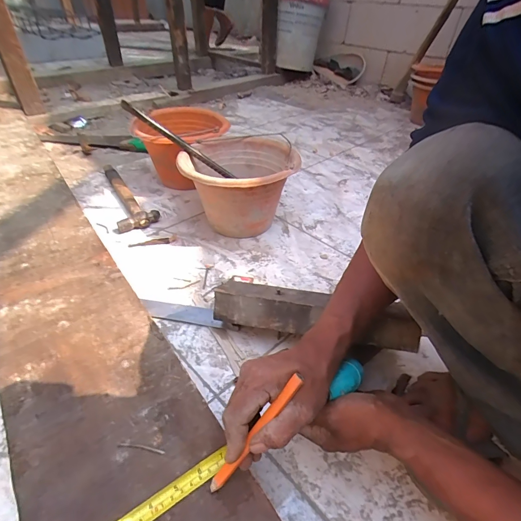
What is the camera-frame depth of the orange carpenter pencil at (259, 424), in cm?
29.8
